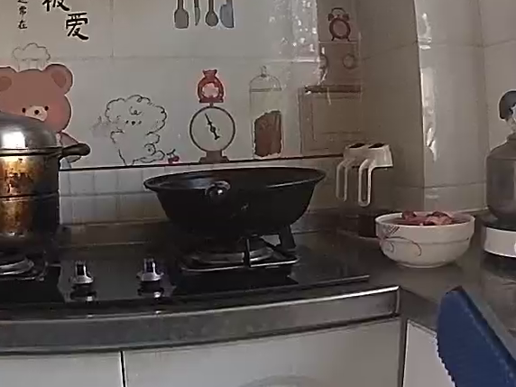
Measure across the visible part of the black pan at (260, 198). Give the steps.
Actual size ≈ 25.3 cm
Edge pixels: (161, 206), (310, 197)
Size in the image = sqrt((310 - 161)^2 + (206 - 197)^2) = 149 px
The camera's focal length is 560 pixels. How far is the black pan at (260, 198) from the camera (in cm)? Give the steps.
Distance from the camera = focal length * actual size / size in the image = 560 * 25.3 / 149 = 95.1 cm
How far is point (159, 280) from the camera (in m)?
0.781
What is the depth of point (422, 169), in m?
1.082
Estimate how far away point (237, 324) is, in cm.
69.3
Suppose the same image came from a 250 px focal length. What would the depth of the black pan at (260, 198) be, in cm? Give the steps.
Distance from the camera = focal length * actual size / size in the image = 250 * 25.3 / 149 = 42.4 cm
